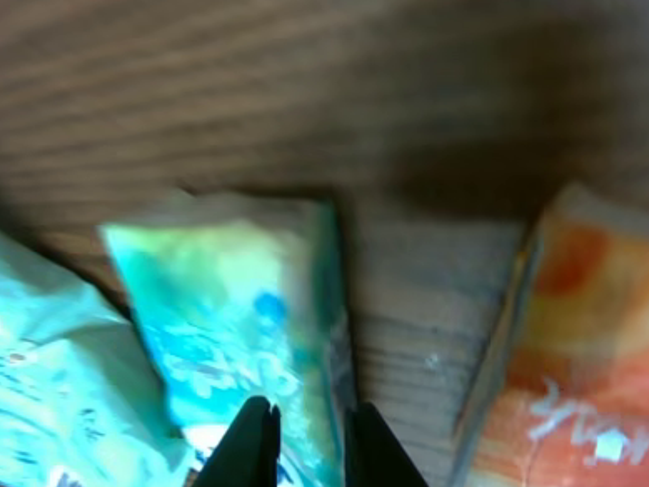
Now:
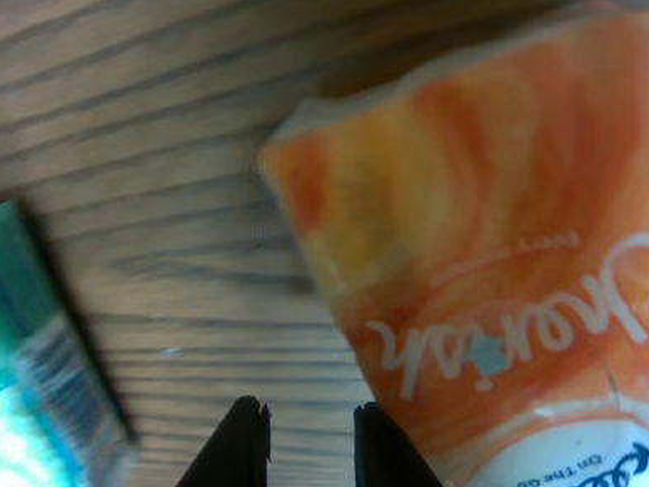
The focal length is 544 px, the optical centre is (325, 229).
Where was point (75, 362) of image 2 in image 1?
[348, 356]
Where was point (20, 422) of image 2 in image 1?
[315, 402]
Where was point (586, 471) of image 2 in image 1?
out of view
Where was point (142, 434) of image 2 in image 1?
hidden
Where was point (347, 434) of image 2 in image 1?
hidden
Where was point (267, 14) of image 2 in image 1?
out of view
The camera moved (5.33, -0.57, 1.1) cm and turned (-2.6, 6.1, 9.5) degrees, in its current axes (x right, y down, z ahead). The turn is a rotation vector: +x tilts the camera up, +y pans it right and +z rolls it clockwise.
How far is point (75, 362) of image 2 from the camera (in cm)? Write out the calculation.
Same point in image 1: (348, 356)
Lens distortion: small
Without the rotation = (348, 356) rotated by (2.6, -6.1, -9.5) degrees = (309, 330)
Disparity in x = 309 - 75 = 234 px
Pixels from centre = 309 - 325 = -16 px
Depth = (focal length * move right - pixels from centre * move ahead) / disparity = (544 * 5.33 - (-16) * 1.1) / 234 = (2899.52 - (-17.6)) / 234 = 2917.12 / 234 = 12.5 cm
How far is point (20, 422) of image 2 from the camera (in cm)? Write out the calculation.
Same point in image 1: (315, 402)
Lens distortion: small
Without the rotation = (315, 402) rotated by (2.6, -6.1, -9.5) degrees = (284, 380)
Disparity in x = 284 - 20 = 264 px
Pixels from centre = 284 - 325 = -41 px
Depth = (focal length * move right - pixels from centre * move ahead) / disparity = (544 * 5.33 - (-41) * 1.1) / 264 = (2899.52 - (-45.1)) / 264 = 2944.62 / 264 = 11.2 cm
